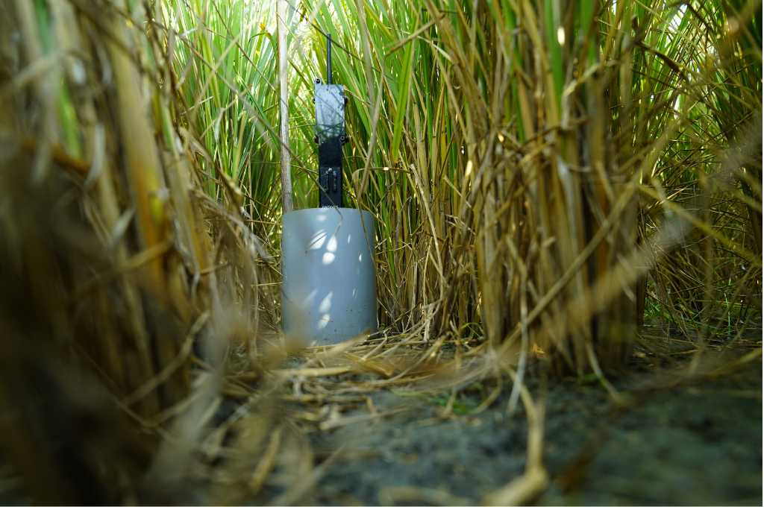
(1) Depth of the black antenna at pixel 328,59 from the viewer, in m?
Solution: Approx. 0.974 m
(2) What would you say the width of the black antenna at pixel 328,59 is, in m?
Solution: Approx. 0.008 m
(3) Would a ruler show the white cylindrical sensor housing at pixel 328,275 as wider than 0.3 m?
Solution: Nope
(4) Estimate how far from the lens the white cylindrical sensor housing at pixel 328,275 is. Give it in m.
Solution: Approx. 0.871 m
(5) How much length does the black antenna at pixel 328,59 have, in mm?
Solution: Approx. 89 mm
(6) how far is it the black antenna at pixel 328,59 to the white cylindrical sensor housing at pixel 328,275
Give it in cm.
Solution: Approx. 39.1 cm
